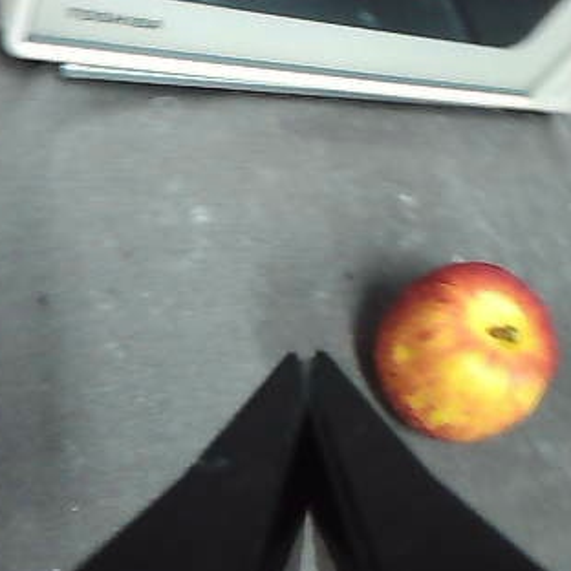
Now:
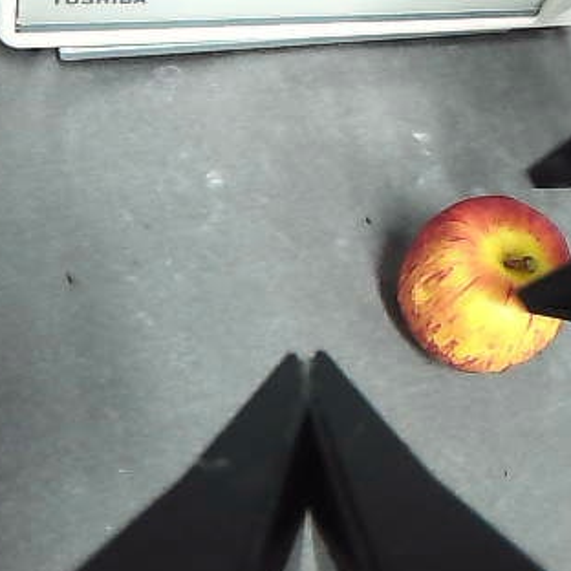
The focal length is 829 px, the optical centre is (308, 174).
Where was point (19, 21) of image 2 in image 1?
[32, 30]
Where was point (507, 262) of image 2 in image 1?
[492, 330]
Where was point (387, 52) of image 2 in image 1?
[380, 113]
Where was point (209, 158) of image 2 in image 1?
[197, 193]
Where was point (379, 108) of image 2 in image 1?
[369, 167]
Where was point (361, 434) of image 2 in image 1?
on the gripper
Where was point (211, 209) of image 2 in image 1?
[194, 245]
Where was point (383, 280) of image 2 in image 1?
[359, 338]
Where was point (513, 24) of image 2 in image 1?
[503, 103]
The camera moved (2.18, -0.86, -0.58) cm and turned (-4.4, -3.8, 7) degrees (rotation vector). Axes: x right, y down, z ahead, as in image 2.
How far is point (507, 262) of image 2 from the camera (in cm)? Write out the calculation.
Same point in image 1: (492, 330)
Lens distortion: small
Corrected for the turn = (492, 330) rotated by (4.4, 3.8, -7) degrees = (562, 240)
Disparity in x = 562 - 507 = 55 px
Pixels from centre = 562 - 308 = 254 px
Depth = (focal length × move right - pixels from centre × move ahead) / disparity = (829 × 2.18 - 254 × (-0.58)) / 55 = (1807.22 - (-147.32)) / 55 = 1954.54 / 55 = 35.5 cm
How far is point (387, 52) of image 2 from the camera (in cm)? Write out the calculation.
Same point in image 1: (380, 113)
Lens distortion: small
Corrected for the turn = (380, 113) rotated by (4.4, 3.8, -7) degrees = (425, 36)
Disparity in x = 425 - 387 = 38 px
Pixels from centre = 425 - 308 = 117 px
Depth = (focal length × move right - pixels from centre × move ahead) / disparity = (829 × 2.18 - 117 × (-0.58)) / 38 = (1807.22 - (-67.86)) / 38 = 1875.08 / 38 = 49.3 cm
